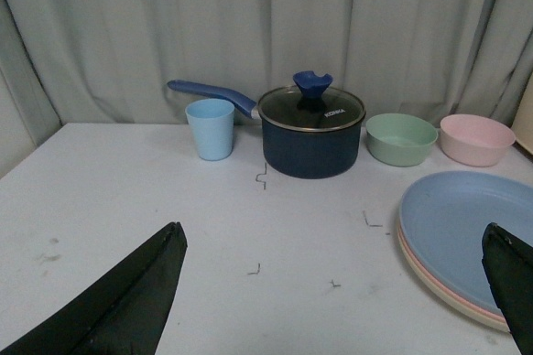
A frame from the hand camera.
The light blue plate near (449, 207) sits 0.492 m from the camera.
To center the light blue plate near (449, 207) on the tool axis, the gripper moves 0.203 m right and 0.245 m down.
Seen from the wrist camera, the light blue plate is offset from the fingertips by 0.203 m right.
